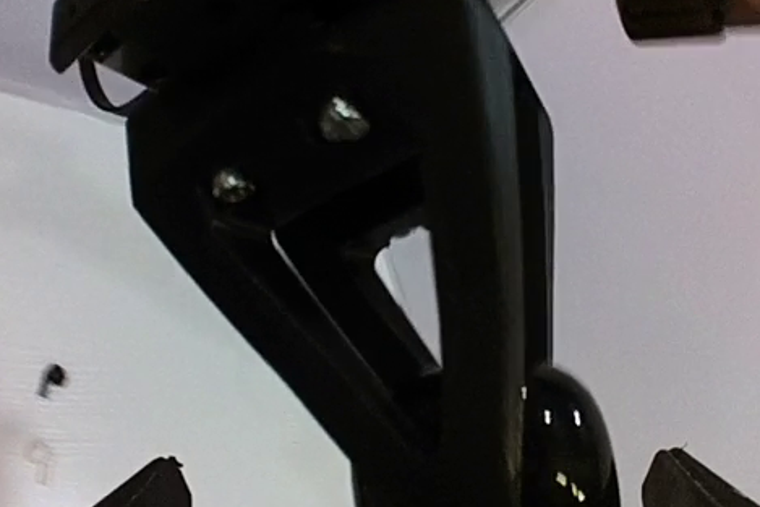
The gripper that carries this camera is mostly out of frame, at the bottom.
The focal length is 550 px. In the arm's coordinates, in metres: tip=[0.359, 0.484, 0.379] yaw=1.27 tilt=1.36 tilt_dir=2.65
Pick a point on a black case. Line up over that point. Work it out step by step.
Black case: at (567, 486)
Spot straight below the gripper: (417, 493)
Gap right in the picture: about 0.005 m
Gap up in the picture: about -0.008 m
Picture right, in the arm's axes = (cos(yaw), sin(yaw)) = (cos(1.27), sin(1.27)) = (0.296, 0.955)
Picture up, in the arm's axes = (-sin(yaw), cos(yaw)) = (-0.955, 0.296)
Move = gap right * picture right + gap up * picture up = 0.005 * (0.296, 0.955) + (-0.008) * (-0.955, 0.296) = (0.009, 0.002) m
Target = tip + move = (0.359, 0.484) + (0.009, 0.002) = (0.368, 0.486) m
Length of the move = sqrt(0.009^2 + 0.002^2) = 0.009 m
Lined up to begin with (within 0.02 m)? 0.009 < 0.02, so yes
